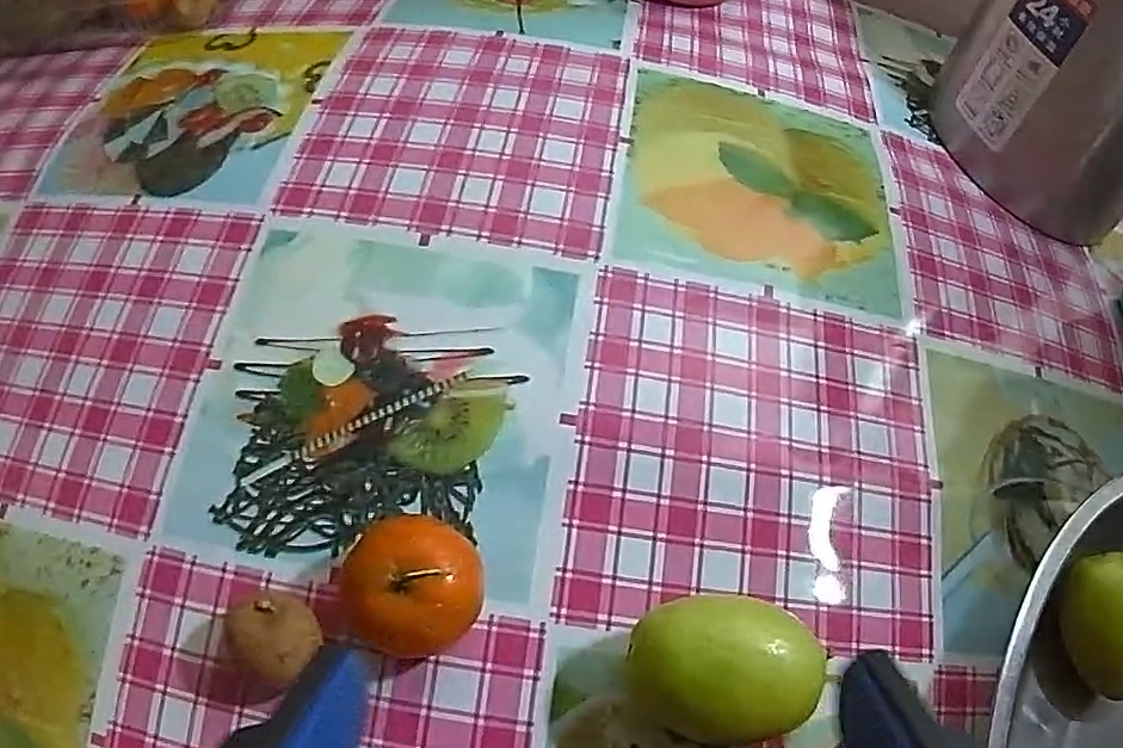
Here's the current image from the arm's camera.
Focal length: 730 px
When passing the green apple near (717, 667) over to the larger orange near (413, 570), does the object travel rightward in the photo?
[A] yes
[B] no
B

Pulling a string tight with the green apple near (717, 667) as the anchor and the larger orange near (413, 570) as the far end, which way does it stretch in the image, right or left?
[A] right
[B] left
B

